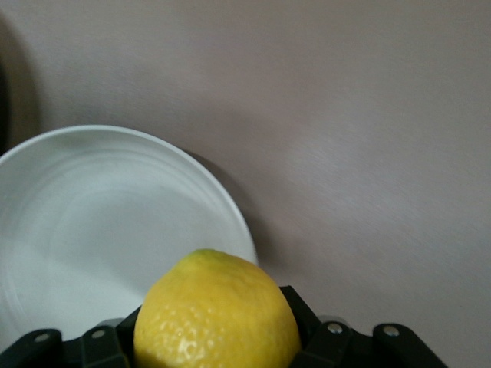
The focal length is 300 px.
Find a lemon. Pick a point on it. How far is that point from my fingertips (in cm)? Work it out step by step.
Where the fingertips would meet: at (227, 293), depth ≈ 16.4 cm
Lemon: at (216, 313), depth ≈ 9.3 cm
Ahead = object depth - fingertip depth = 9.3 - 16.4 = -7.1 cm
Right of the fingertips ≈ 0.1 cm
Down from the fingertips ≈ -1.9 cm
Distance = √(ahead² + right² + down²) = √((-7.1)² + 0.1² + (-1.9)²) = 7.4 cm
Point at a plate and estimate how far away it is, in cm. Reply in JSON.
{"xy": [92, 223], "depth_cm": 20.1}
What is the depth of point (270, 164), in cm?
19.7
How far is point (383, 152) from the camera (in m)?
0.20
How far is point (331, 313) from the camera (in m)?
0.20
